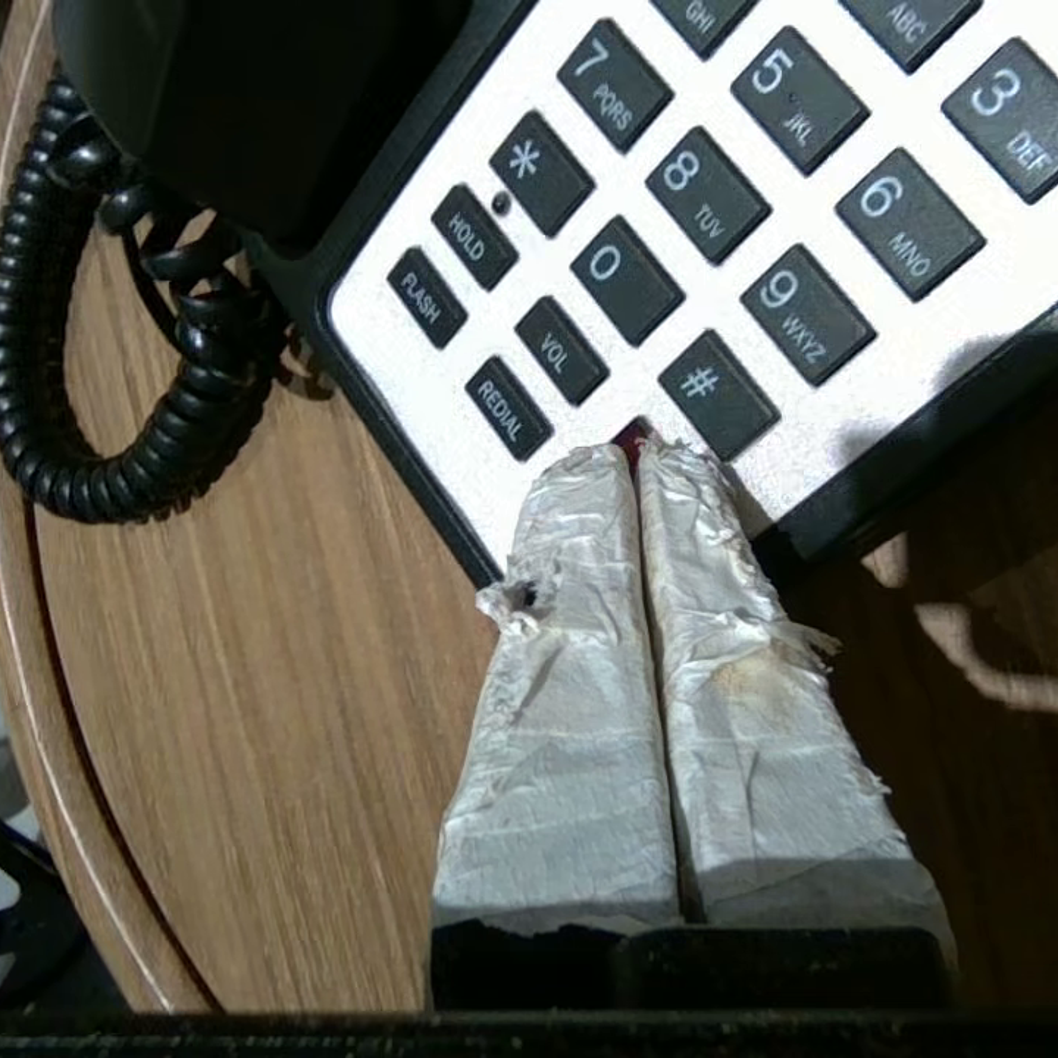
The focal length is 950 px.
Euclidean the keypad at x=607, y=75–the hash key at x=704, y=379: 1.7 in.
